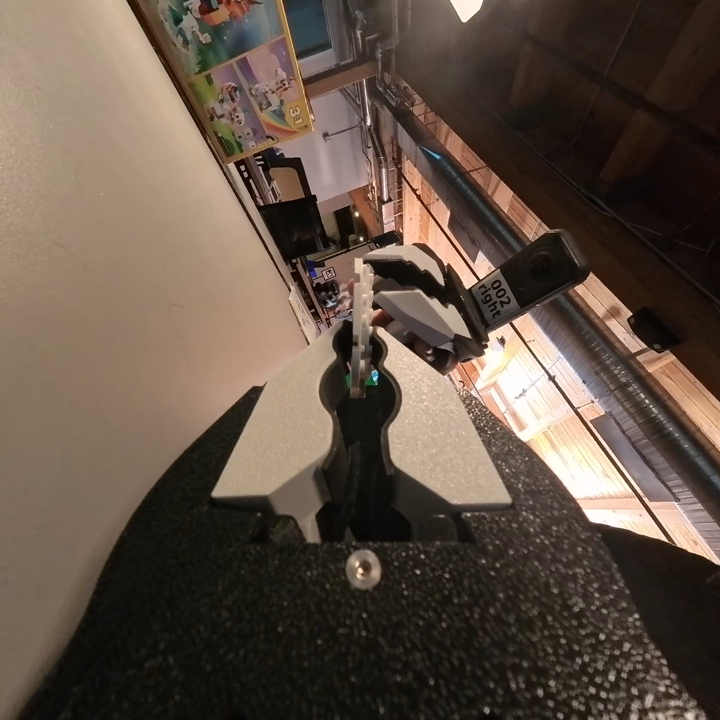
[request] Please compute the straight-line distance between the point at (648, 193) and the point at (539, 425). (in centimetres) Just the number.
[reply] 311.6
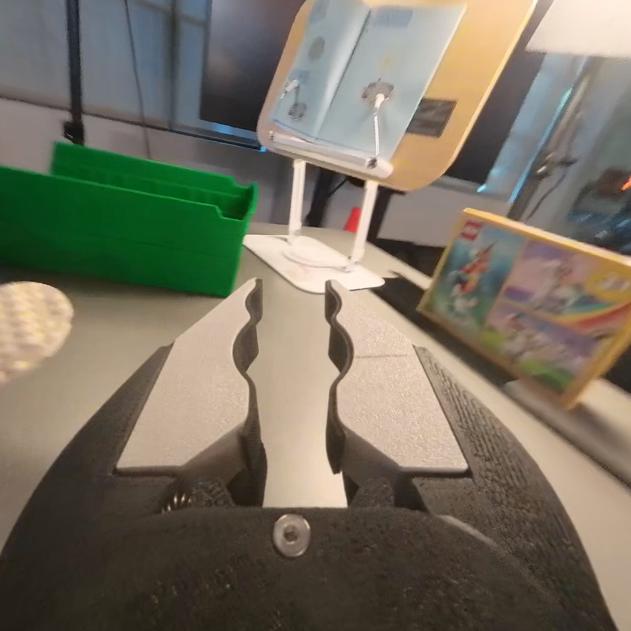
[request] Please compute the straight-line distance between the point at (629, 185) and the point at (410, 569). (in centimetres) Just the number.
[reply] 624.8
